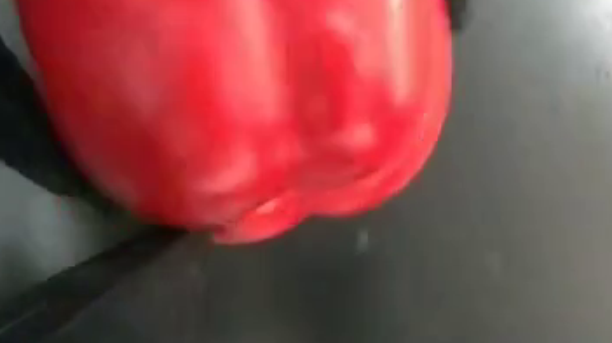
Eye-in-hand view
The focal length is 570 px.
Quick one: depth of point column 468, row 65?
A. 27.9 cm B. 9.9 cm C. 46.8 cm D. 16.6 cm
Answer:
D
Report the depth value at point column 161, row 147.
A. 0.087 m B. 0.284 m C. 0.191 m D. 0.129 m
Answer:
A
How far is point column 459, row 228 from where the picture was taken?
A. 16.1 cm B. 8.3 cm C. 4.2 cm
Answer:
A
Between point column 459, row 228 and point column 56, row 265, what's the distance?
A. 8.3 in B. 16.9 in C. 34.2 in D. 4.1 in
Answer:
D
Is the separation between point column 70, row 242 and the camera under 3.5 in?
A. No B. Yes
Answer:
A
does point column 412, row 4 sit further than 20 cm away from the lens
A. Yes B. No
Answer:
B
